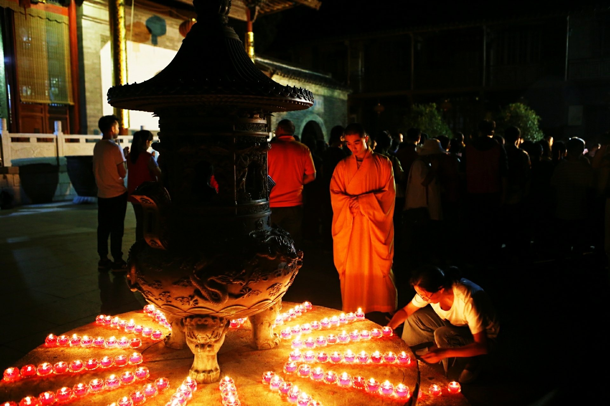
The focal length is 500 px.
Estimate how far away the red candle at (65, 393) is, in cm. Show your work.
Opposite edges: (55, 394), (73, 394)
Physical size ≈ 8.9 cm
Size in pixels = 73 - 55 = 18 px
Depth = focal length · physical size / size in pixels = 500 · 8.9 / 18 = 247.2 cm
